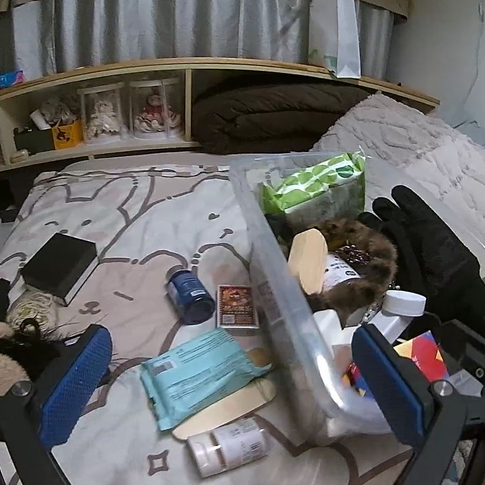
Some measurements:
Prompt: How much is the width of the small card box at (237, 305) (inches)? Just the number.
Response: 2.1

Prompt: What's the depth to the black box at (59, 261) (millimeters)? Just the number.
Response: 414

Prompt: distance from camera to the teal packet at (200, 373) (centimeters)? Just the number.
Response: 30.1

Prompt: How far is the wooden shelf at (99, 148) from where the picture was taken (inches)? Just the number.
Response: 34.6

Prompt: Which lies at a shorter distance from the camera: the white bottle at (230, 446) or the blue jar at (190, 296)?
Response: white bottle

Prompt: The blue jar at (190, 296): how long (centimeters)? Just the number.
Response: 8.7

